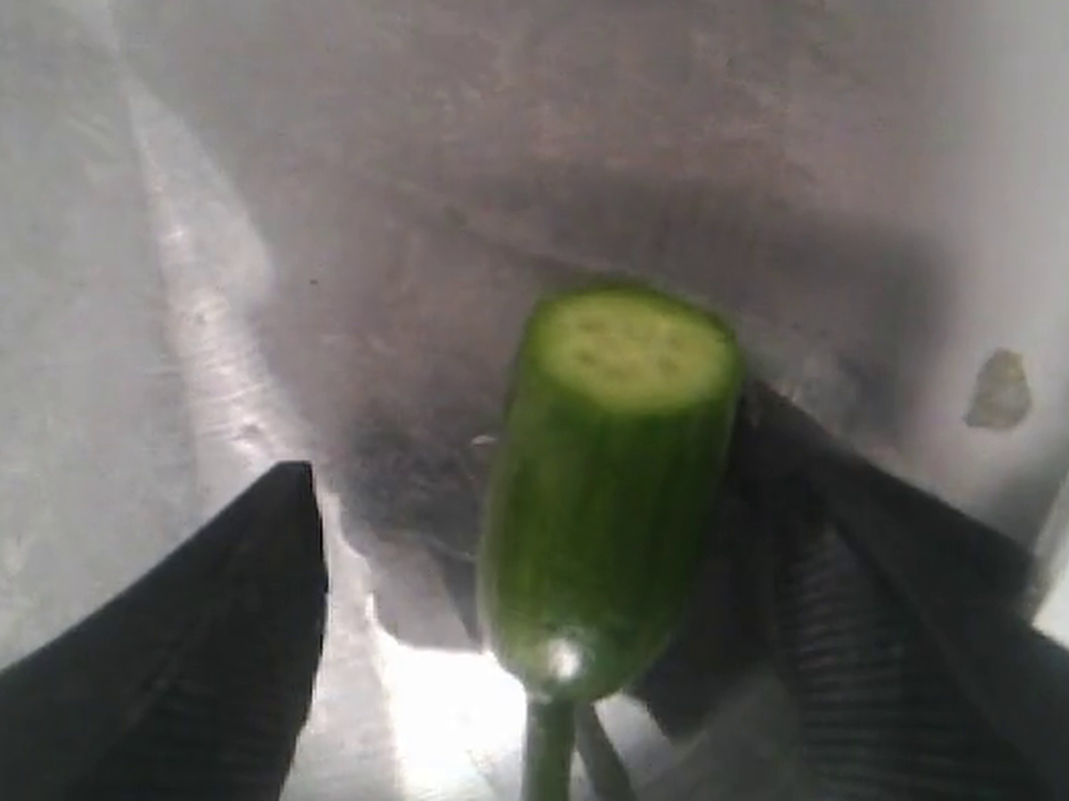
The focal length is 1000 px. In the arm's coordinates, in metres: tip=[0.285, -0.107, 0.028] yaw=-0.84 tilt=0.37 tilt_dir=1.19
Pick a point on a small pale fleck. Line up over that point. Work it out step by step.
Small pale fleck: pixel (1001, 390)
Spot straight below the gripper: (555, 535)
Error right in the picture ~ 0.051 m
Error up in the picture ~ 0.018 m
Picture right, in the arm's axes = (cos(yaw), sin(yaw)) = (cos(-0.84), sin(-0.84)) = (0.667, -0.745)
Picture up, in the arm's axes = (-sin(yaw), cos(yaw)) = (0.745, 0.667)
Move = error right * picture right + error up * picture up = 0.051 * (0.667, -0.745) + 0.018 * (0.745, 0.667) = (0.047, -0.026) m
Goal = tip + move = (0.285, -0.107) + (0.047, -0.026) = (0.332, -0.133) m
Length of the move = sqrt(0.047**2 + (-0.026)**2) = 0.054 m
Lined up before the move (within 0.02 m)? 0.054 >= 0.02, so no
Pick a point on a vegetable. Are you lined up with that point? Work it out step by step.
Vegetable: pixel (609, 475)
Spot straight below the gripper: (555, 535)
Error right in the picture ~ 0.009 m
Error up in the picture ~ 0.011 m
Picture right, in the arm's axes = (cos(yaw), sin(yaw)) = (cos(-0.84), sin(-0.84)) = (0.667, -0.745)
Picture up, in the arm's axes = (-sin(yaw), cos(yaw)) = (0.745, 0.667)
Move = error right * picture right + error up * picture up = 0.009 * (0.667, -0.745) + 0.011 * (0.745, 0.667) = (0.014, 0.001) m
Goal = tip + move = (0.285, -0.107) + (0.014, 0.001) = (0.299, -0.106) m
Length of the move = sqrt(0.014**2 + 0.001**2) = 0.014 m
Lined up (within 0.02 m)? 0.014 < 0.02, so yes
